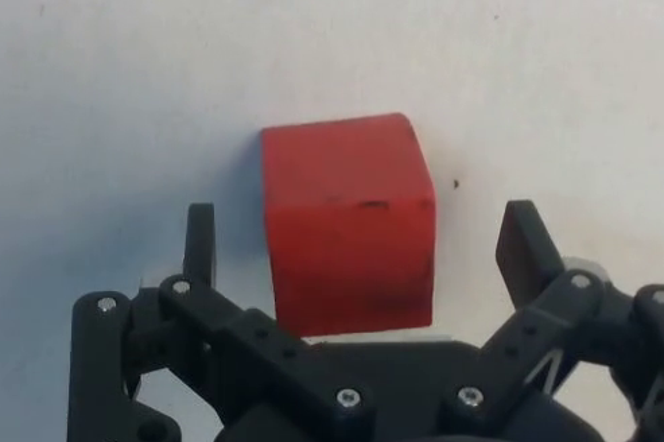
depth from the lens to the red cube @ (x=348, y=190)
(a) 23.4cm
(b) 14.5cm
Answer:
(a) 23.4cm
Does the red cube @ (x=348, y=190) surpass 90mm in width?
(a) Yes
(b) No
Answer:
(b) No
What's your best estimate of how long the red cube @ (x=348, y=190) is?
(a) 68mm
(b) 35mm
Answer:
(a) 68mm
